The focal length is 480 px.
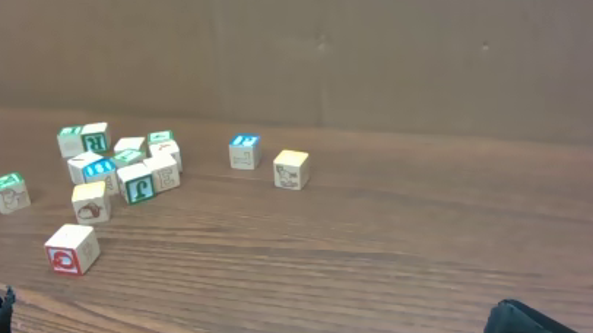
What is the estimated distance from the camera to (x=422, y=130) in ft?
2.023

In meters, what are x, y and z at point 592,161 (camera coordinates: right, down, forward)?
(0.319, -0.006, 0.536)

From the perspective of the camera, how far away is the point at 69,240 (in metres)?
0.385

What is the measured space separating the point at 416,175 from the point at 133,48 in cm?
45.0

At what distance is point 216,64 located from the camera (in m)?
0.659

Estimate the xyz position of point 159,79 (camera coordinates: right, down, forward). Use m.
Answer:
(-0.207, -0.132, 0.700)

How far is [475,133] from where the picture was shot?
60.0 centimetres

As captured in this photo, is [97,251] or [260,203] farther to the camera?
[260,203]

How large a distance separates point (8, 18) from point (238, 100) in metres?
0.429

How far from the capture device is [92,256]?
40.3cm

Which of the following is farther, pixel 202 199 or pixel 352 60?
pixel 352 60

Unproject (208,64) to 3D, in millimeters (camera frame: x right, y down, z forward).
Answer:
(-126, -145, 663)

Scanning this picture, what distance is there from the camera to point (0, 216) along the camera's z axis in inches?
18.73

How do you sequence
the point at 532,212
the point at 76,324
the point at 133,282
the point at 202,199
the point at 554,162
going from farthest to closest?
the point at 554,162, the point at 202,199, the point at 532,212, the point at 133,282, the point at 76,324

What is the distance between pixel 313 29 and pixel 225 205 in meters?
0.259

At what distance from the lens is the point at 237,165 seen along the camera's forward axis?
548mm

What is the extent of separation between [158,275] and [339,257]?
152 millimetres

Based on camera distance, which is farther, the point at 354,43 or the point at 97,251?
the point at 354,43

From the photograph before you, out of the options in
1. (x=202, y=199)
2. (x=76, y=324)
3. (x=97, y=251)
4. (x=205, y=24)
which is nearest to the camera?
(x=76, y=324)

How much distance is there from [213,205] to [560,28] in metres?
0.414

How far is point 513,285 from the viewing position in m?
0.369

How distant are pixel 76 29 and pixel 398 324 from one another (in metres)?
0.641

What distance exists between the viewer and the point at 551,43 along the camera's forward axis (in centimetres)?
53.1
